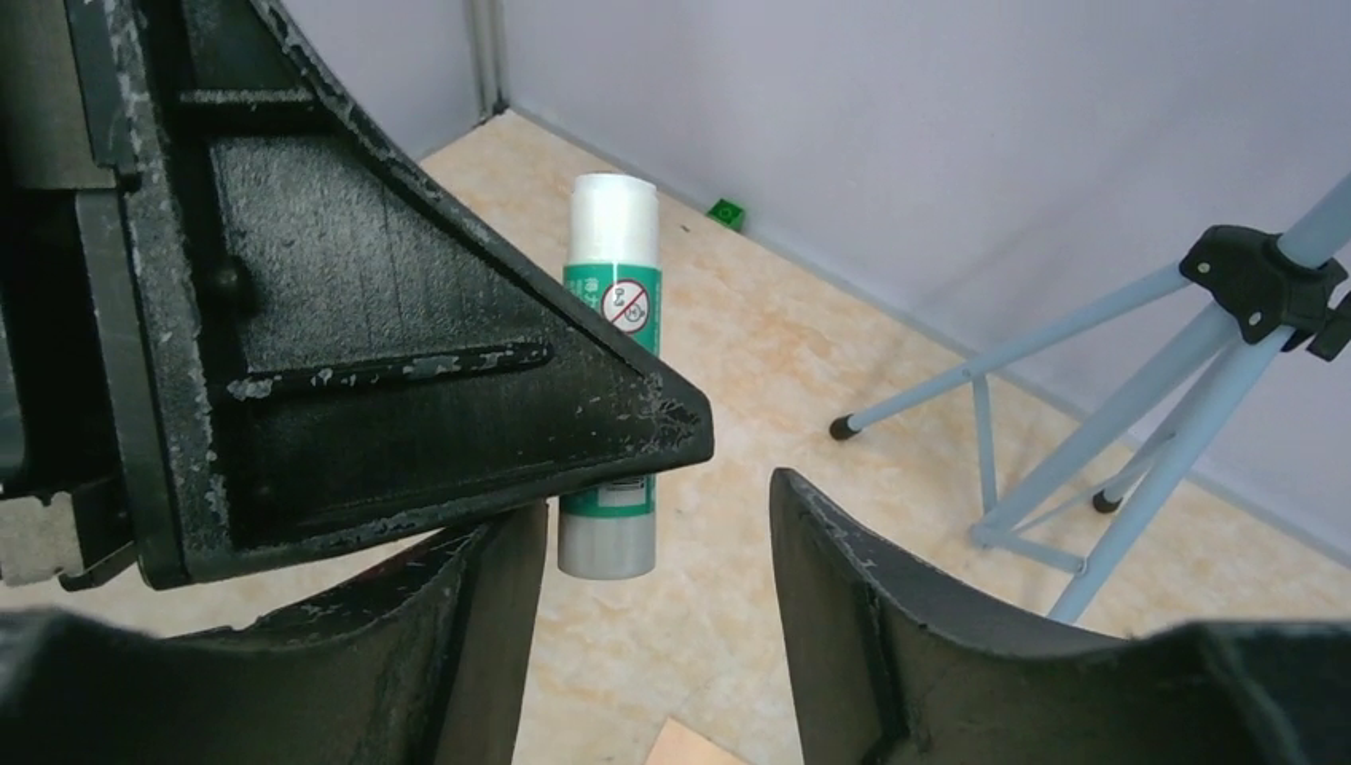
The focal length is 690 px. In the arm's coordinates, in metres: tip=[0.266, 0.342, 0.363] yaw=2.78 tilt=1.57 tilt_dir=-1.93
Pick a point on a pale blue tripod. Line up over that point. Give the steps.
Pale blue tripod: pixel (1217, 343)
Going straight down, the gripper lands at: (657, 482)
Offset right in the image: about 0.275 m
Offset up in the image: about 0.146 m
Image right, in the arm's axes = (cos(yaw), sin(yaw)) = (cos(2.78), sin(2.78)) = (-0.935, 0.354)
Image up, in the arm's axes = (-sin(yaw), cos(yaw)) = (-0.354, -0.935)
Move = offset right * image right + offset up * image up = 0.275 * (-0.935, 0.354) + 0.146 * (-0.354, -0.935) = (-0.309, -0.039) m
Target = tip + move = (0.266, 0.342) + (-0.309, -0.039) = (-0.043, 0.303) m
Length of the move = sqrt((-0.309)^2 + (-0.039)^2) = 0.311 m
Already lined up (within 0.02 m)? 0.311 >= 0.02, so no
